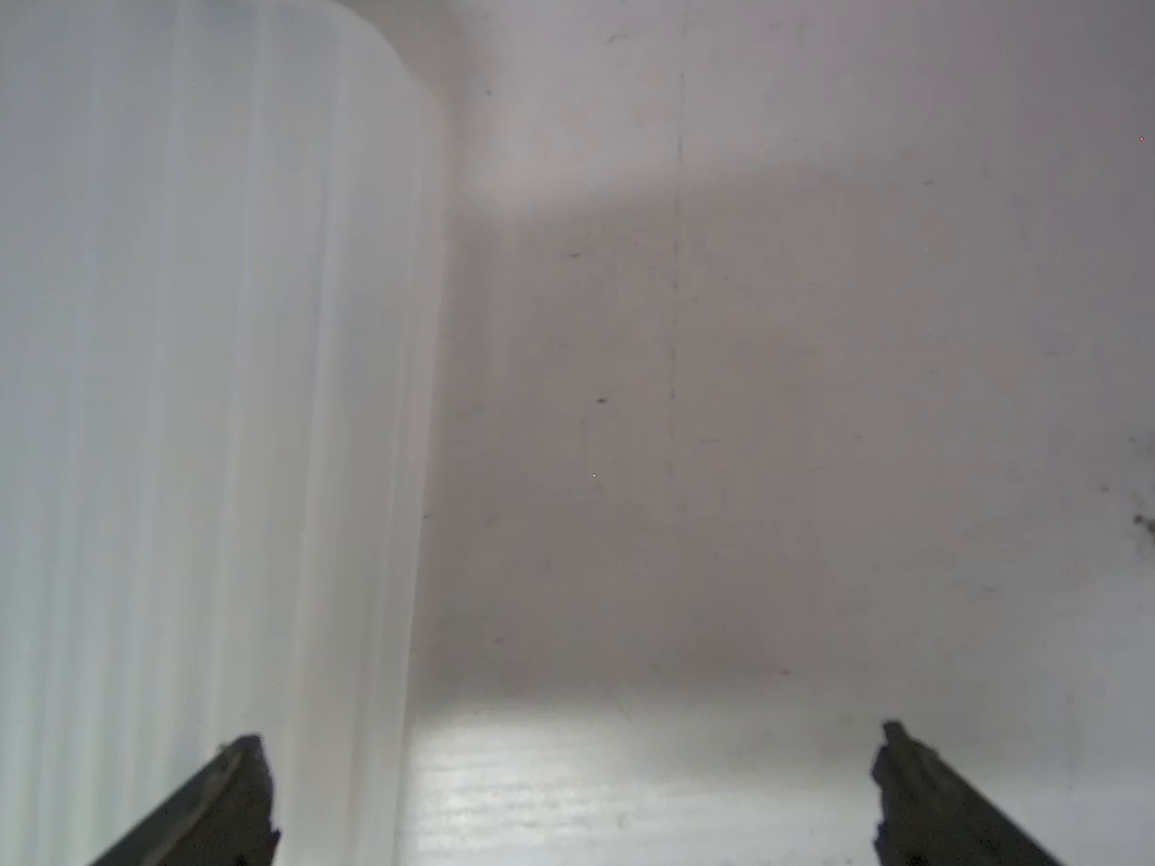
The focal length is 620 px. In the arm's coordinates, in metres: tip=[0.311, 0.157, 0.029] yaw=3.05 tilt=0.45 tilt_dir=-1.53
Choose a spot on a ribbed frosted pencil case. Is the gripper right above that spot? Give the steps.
Ribbed frosted pencil case: pixel (200, 327)
Spot straight below the gripper: (570, 703)
Offset right in the image: about -0.069 m
Offset up in the image: about 0.066 m
Image right, in the arm's axes = (cos(yaw), sin(yaw)) = (cos(3.05), sin(3.05)) = (-0.996, 0.091)
Image up, in the arm's axes = (-sin(yaw), cos(yaw)) = (-0.091, -0.996)
Move = offset right * image right + offset up * image up = -0.069 * (-0.996, 0.091) + 0.066 * (-0.091, -0.996) = (0.063, -0.072) m
Goal = tip + move = (0.311, 0.157) + (0.063, -0.072) = (0.374, 0.085) m
Distance to move = sqrt(0.063^2 + (-0.072)^2) = 0.096 m
Lined up (within 0.02 m)? 0.096 >= 0.02, so no
